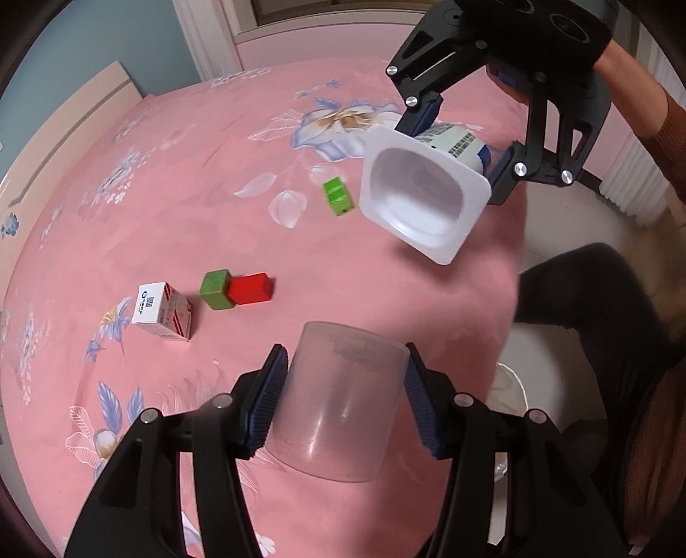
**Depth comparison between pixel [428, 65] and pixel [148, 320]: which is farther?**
Pixel [148, 320] is the more distant one.

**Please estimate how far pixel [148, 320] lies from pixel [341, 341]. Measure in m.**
The distance is about 0.214 m.

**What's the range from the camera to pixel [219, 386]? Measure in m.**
Pixel [219, 386] sits about 0.210 m away.

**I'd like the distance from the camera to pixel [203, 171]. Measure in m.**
0.377 m.

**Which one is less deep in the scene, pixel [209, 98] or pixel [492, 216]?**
Looks like pixel [492, 216].

